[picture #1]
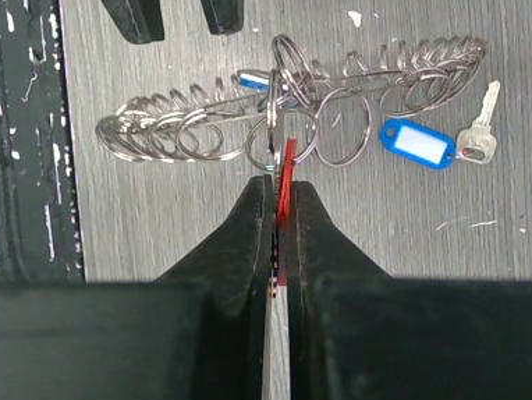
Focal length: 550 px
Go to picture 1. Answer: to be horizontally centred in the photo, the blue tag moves left.
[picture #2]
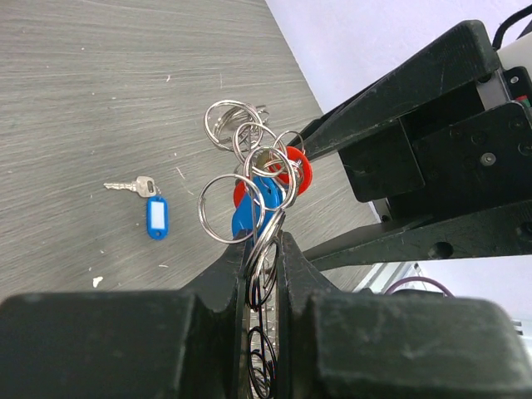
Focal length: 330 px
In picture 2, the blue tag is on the left.
